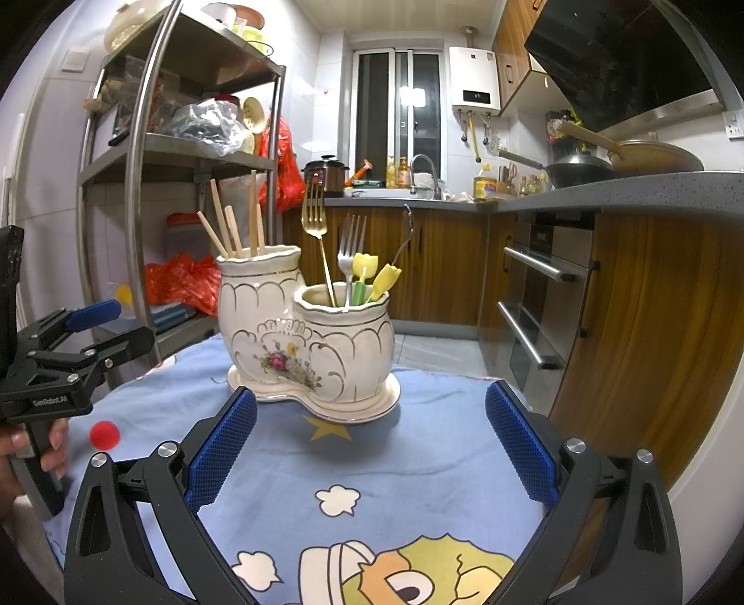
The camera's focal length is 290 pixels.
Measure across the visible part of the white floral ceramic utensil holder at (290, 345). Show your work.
Physical size ≈ 14.6 cm
Opposite edges: (297, 247), (315, 413)
Size in the image = √((315 − 297)² + (413 − 247)²) = 167 px
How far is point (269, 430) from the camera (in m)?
0.229
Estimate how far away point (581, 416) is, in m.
0.396
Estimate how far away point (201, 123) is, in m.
0.468
